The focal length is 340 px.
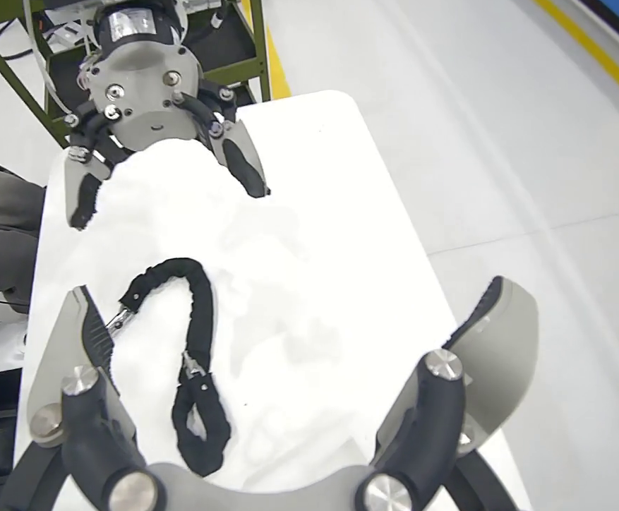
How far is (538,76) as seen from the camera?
159.9 cm

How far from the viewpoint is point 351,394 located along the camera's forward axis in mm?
413

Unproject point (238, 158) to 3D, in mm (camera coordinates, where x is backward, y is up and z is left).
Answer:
(-235, 68, 52)

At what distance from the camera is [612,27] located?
1.705 metres

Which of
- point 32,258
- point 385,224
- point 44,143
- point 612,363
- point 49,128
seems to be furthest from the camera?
point 44,143

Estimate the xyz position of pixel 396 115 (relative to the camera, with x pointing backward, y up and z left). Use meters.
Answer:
(-1.475, 0.590, -0.356)

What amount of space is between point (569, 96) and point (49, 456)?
204.2cm

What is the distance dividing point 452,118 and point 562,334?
3.040ft

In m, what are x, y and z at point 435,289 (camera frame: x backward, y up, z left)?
(-0.479, -0.047, -0.169)

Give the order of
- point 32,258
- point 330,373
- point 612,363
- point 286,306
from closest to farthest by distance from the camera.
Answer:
point 330,373, point 286,306, point 32,258, point 612,363

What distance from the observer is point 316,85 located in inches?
61.41

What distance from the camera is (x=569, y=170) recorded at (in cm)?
135.4

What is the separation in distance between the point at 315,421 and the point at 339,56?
172.3cm

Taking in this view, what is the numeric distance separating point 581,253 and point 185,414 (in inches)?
53.62

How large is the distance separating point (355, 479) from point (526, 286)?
1.277 metres

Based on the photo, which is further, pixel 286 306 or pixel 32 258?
pixel 32 258

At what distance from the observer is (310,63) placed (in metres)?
1.636

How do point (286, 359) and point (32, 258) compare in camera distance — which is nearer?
point (286, 359)

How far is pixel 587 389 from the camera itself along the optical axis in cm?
99.9

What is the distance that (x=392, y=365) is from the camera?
430 millimetres

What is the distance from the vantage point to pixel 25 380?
1.340 feet

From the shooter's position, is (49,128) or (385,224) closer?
(385,224)

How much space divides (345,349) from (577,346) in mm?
999
